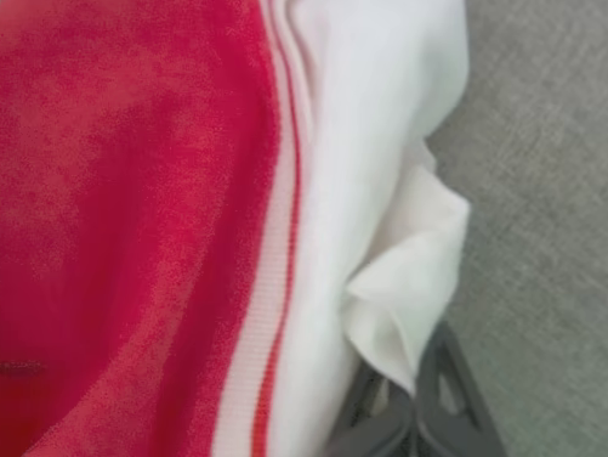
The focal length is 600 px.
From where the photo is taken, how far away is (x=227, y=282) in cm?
11.4

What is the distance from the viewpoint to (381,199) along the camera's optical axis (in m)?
0.094

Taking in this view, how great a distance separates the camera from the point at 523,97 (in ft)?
0.398

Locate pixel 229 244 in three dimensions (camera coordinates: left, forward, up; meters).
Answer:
(0.013, 0.114, -0.003)

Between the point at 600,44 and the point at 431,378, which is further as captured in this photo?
the point at 600,44

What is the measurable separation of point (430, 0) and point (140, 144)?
57mm

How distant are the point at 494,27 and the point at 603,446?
0.296 ft

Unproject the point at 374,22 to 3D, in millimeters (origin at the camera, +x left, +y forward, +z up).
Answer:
(-12, 99, 33)

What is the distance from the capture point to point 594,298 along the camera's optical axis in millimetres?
113

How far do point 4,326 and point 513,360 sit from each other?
9.6cm

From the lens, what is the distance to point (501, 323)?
115 mm

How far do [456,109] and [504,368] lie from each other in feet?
0.177

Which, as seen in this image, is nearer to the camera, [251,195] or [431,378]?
[431,378]

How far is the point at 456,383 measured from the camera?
0.275 feet

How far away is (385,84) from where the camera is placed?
95mm

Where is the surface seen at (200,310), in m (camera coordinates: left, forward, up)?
(0.019, 0.112, -0.015)

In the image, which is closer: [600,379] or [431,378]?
[431,378]

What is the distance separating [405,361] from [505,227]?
46mm

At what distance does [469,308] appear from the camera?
0.116 metres

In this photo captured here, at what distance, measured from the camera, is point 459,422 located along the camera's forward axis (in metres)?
0.076
